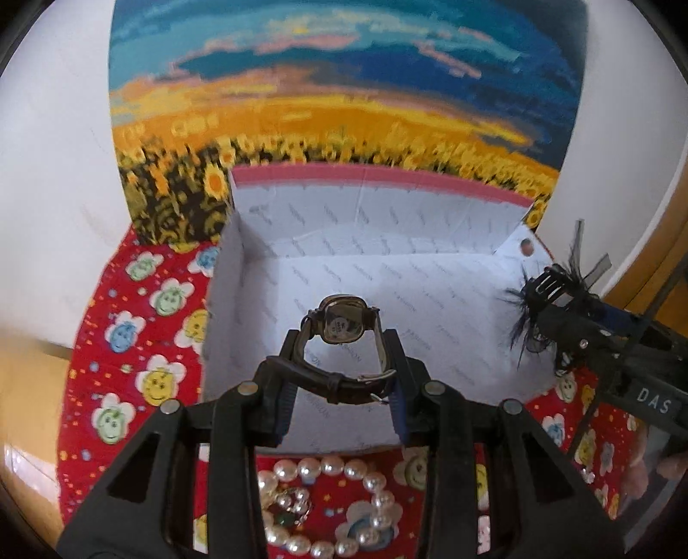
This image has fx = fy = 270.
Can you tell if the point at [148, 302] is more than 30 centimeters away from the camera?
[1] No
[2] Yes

1

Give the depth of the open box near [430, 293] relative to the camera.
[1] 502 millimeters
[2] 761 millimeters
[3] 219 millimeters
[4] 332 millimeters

3

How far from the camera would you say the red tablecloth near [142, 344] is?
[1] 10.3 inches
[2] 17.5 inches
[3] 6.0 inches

3

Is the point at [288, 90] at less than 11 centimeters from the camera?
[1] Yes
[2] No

2

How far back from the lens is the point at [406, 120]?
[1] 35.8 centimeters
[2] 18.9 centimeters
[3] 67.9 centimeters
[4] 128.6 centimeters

2

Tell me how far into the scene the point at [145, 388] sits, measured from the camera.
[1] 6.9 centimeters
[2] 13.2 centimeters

2

